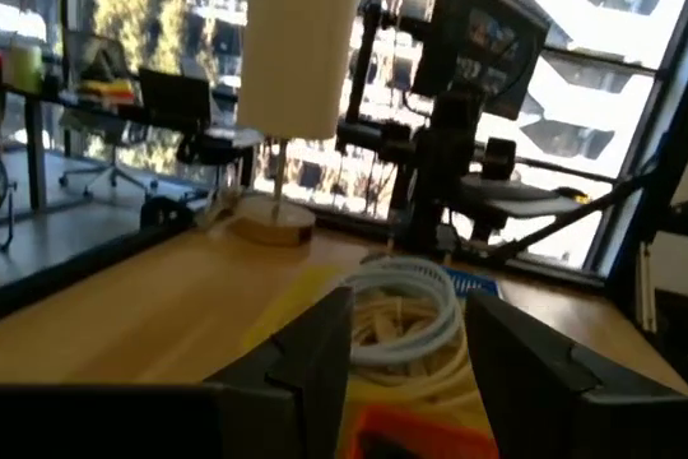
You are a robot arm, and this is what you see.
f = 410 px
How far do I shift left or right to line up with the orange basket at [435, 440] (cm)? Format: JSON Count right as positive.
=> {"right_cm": 3.3}
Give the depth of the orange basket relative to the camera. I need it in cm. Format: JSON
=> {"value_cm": 27.0}
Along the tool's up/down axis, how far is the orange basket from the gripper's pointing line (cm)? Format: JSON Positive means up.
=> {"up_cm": -16.5}
